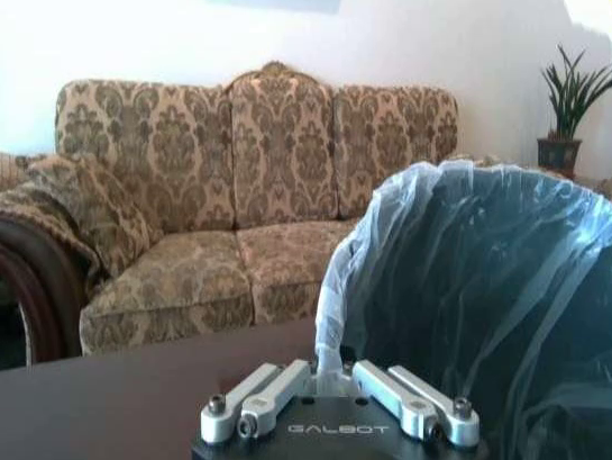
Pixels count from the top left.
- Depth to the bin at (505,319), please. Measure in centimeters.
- 29.1 centimeters
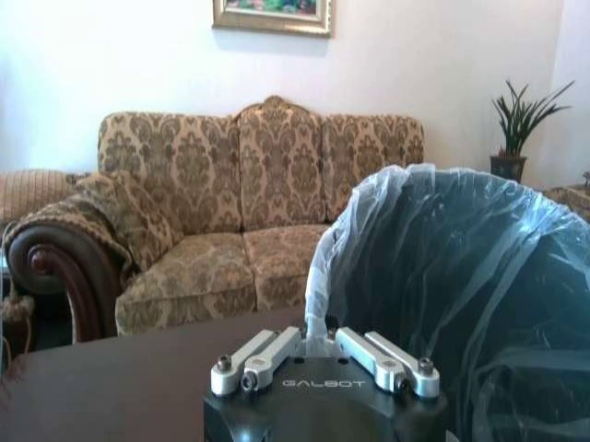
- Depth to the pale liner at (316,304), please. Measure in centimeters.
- 22.9 centimeters
